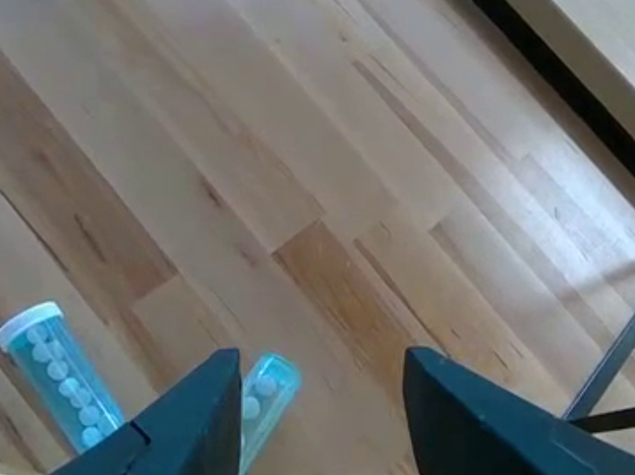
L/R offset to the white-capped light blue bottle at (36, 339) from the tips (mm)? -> Left 106mm
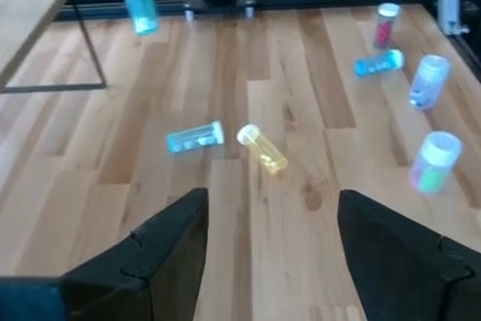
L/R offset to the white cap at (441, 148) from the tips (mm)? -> Right 169mm
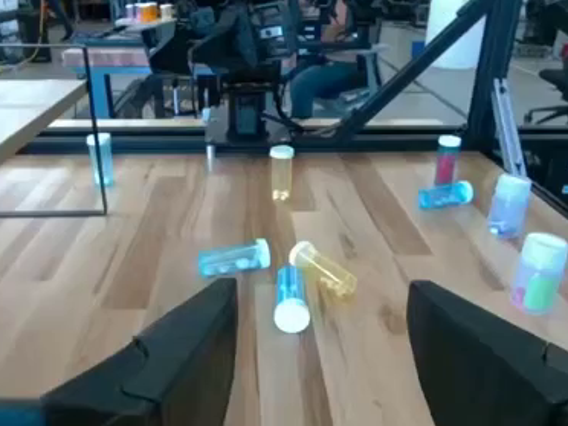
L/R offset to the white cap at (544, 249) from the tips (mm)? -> Right 187mm
